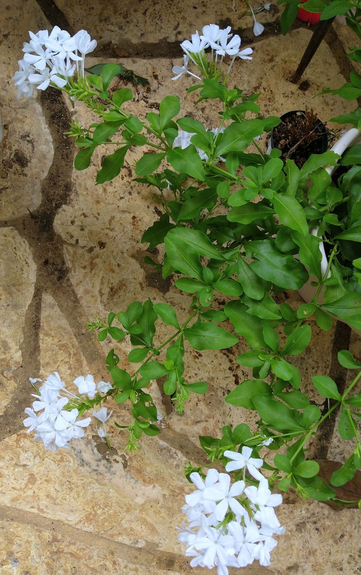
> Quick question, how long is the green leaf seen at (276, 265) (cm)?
around 6.0 cm
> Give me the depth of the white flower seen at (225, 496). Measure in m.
around 0.526 m
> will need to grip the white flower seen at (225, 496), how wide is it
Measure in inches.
around 1.2 in
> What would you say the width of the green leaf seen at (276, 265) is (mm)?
around 27 mm
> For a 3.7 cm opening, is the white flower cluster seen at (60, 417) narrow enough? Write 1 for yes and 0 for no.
0
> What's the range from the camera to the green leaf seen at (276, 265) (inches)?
around 23.7 in
